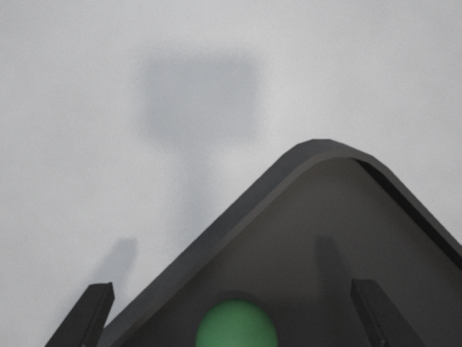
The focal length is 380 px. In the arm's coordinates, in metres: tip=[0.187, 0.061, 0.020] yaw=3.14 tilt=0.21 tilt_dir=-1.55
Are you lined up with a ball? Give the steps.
Ball: at (236, 326)
Spot straight below the gripper: (232, 226)
Gap right in the image ≈ 0.002 m
Gap up in the image ≈ -0.039 m
Image right, in the arm's axes = (cos(yaw), sin(yaw)) = (cos(3.14), sin(3.14)) = (-1.000, 0.002)
Image up, in the arm's axes = (-sin(yaw), cos(yaw)) = (-0.002, -1.000)
Move = gap right * image right + gap up * image up = 0.002 * (-1.000, 0.002) + (-0.039) * (-0.002, -1.000) = (-0.002, 0.039) m
Goal = tip + move = (0.187, 0.061) + (-0.002, 0.039) = (0.185, 0.100) m
Length of the move = sqrt((-0.002)^2 + 0.039^2) = 0.039 m
Lined up (within 0.02 m)? 0.039 >= 0.02, so no
